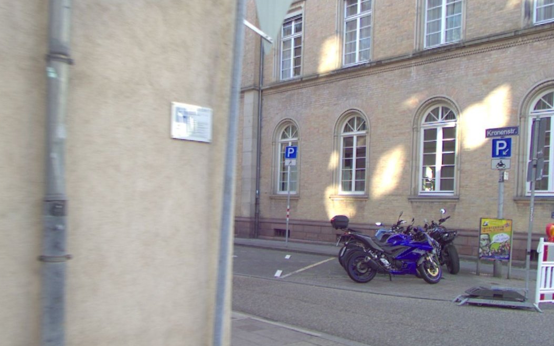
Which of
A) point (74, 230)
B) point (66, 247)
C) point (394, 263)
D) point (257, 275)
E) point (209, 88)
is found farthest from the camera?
point (257, 275)

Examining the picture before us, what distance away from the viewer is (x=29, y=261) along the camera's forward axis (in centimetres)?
250

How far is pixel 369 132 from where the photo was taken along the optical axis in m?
17.4

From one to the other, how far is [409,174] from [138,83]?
14.1 meters

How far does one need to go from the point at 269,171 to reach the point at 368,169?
4591mm

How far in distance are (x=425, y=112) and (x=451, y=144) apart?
3.77 m

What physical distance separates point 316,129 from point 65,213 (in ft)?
54.4

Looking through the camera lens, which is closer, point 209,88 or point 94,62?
point 94,62

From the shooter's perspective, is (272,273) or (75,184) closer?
(75,184)

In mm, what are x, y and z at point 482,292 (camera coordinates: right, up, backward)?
(3280, -1857, -8570)

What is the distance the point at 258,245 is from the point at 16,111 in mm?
15603

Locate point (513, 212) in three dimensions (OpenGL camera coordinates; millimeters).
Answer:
(6108, -1003, -14107)

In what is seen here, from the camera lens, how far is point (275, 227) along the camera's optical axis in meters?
20.1

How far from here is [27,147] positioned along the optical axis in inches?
99.5

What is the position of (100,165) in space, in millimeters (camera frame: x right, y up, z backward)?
(-978, 42, -2827)

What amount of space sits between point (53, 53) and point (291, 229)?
675 inches

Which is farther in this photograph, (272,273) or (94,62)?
(272,273)

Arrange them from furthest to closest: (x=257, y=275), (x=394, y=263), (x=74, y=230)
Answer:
(x=257, y=275)
(x=394, y=263)
(x=74, y=230)

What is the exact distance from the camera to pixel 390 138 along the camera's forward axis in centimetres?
1681

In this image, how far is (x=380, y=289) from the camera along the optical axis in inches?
383

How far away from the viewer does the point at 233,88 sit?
3376 millimetres

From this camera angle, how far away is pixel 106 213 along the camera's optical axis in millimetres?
2837

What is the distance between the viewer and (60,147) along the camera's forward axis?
2.51 m
